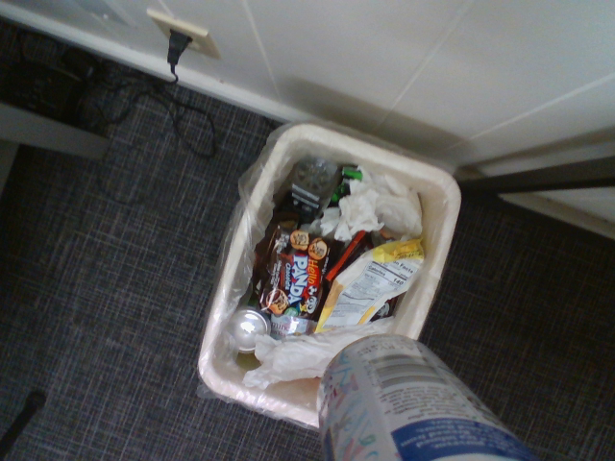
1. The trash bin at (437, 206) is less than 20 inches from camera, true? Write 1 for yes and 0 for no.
0
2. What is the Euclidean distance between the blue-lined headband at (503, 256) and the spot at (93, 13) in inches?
can't see any blue-lined headband
